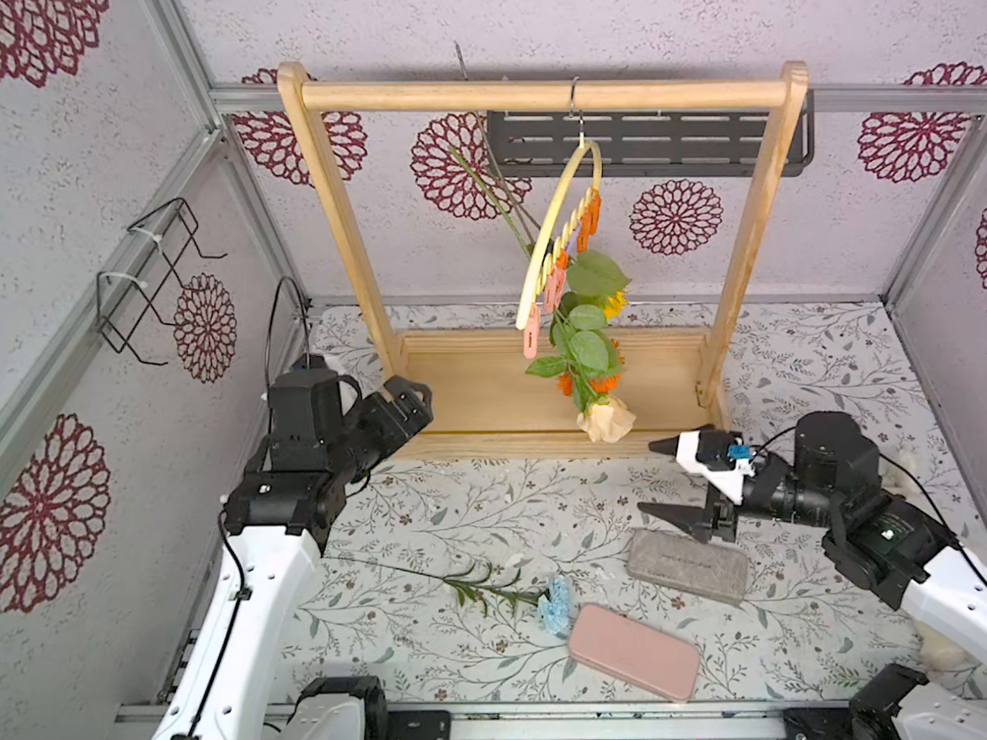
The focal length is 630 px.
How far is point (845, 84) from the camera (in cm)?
95.0
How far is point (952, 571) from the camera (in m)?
0.515
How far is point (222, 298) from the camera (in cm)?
102.4
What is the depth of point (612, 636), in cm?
82.5
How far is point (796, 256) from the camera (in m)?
1.217
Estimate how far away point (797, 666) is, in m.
0.814
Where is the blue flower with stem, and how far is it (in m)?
(555, 595), 0.822 m
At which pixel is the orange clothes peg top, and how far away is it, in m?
(594, 208), 0.958 m
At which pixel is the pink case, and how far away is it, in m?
(641, 655), 0.807 m
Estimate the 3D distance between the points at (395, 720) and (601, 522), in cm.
37.3
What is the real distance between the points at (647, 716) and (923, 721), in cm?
31.9
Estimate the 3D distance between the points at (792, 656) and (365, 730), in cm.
53.6
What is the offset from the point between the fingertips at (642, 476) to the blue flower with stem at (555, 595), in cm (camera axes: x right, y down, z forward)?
-9.8, 18.3, 14.2
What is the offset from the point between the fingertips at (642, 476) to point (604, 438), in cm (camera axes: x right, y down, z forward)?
-3.4, -2.4, 14.1
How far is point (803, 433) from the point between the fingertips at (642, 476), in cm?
18.6
